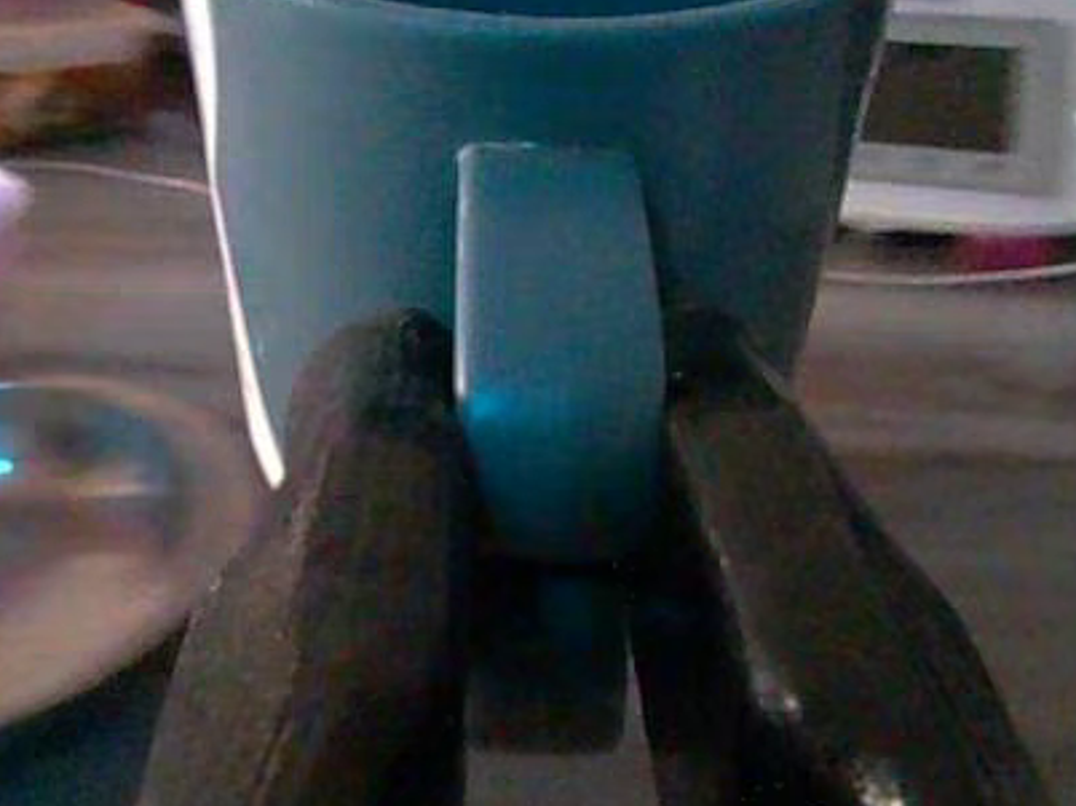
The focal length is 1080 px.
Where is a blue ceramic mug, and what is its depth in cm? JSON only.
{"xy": [531, 60], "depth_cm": 8.8}
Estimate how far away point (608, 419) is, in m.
0.07
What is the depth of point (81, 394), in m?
0.27
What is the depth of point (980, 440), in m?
0.31
